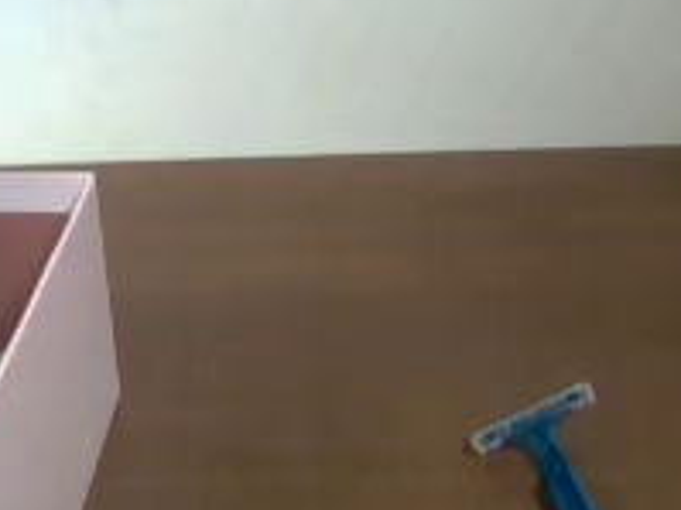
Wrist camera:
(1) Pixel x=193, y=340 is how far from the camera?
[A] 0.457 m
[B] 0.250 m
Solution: [A]
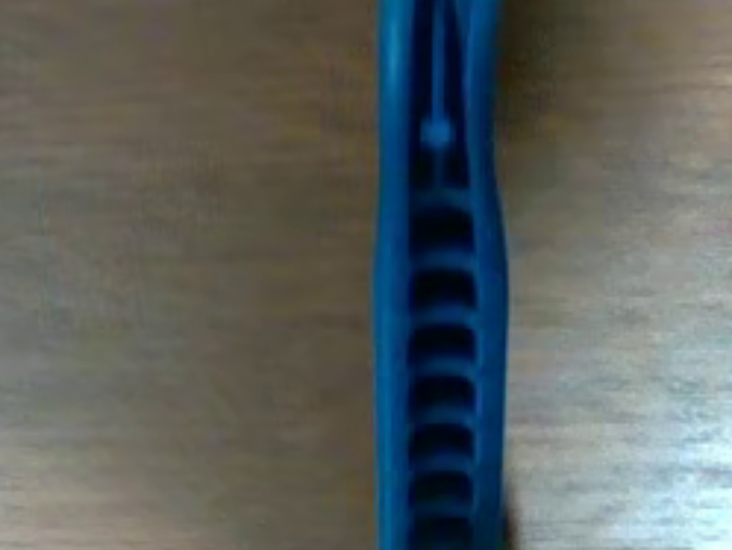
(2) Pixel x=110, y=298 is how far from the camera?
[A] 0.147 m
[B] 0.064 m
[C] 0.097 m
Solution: [C]
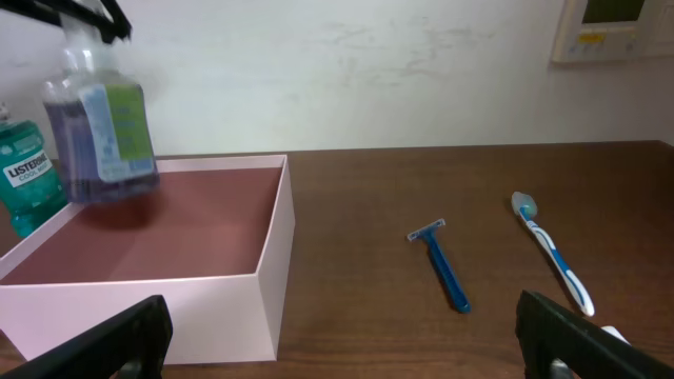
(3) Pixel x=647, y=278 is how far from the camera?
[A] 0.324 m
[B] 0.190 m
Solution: [A]
